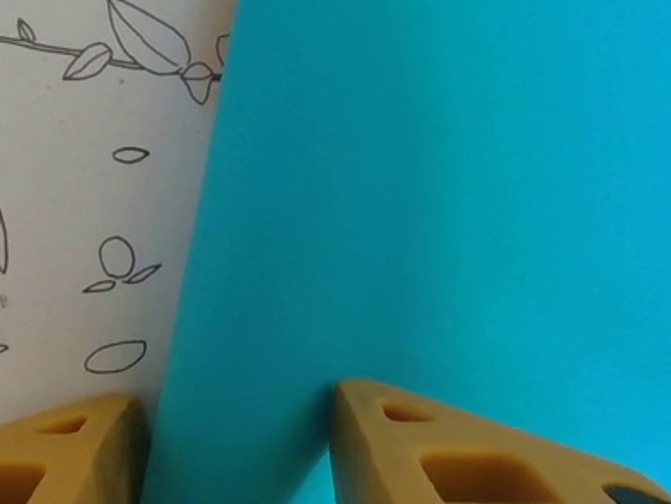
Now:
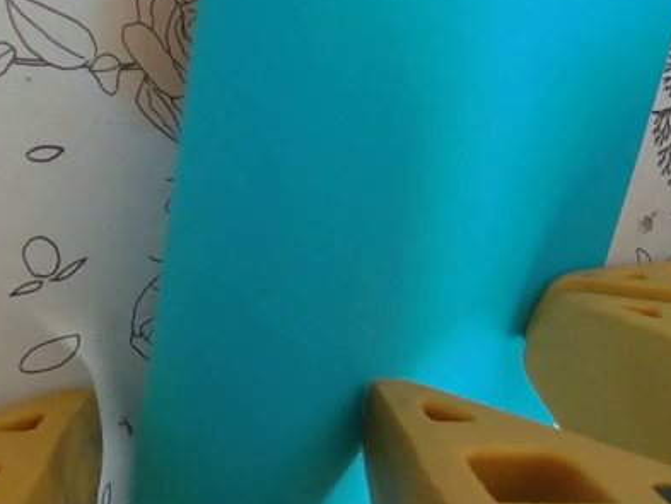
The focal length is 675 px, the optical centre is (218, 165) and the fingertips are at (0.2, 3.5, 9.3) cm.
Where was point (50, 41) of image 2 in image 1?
[146, 46]
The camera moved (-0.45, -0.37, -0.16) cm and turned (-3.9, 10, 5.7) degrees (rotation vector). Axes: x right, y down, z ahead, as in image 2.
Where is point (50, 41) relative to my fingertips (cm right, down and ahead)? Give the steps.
Same point in image 1: (146, 46)
Lens distortion: small
Without the rotation = (146, 46) rotated by (3.9, -10, -5.7) degrees = (7, 7)
Disparity in x = 7 − 50 = -43 px
Pixels from centre = 7 − 218 = -211 px
Depth = (focal length × move right − pixels from centre × move ahead) ÷ disparity = (675 × (-0.45) − (-211) × (-0.16)) ÷ (-43) = (-303.75 − 33.76) ÷ (-43) = -337.51 ÷ (-43) = 7.8 cm
Right of the camera = (x − centre x) × depth ÷ focal length = (50 − 218) × 7.8 ÷ 675 = -1.9 cm
Down from the camera = (y − centre y) × depth ÷ focal length = (41 − 165) × 7.8 ÷ 675 = -1.4 cm
Offset = (right, down, depth) − fingertips = (-1.9, -1.4, 7.8) − (0.2, 3.5, 9.3) = (-2.1, -4.9, -1.5) cm
Between the fingers? no
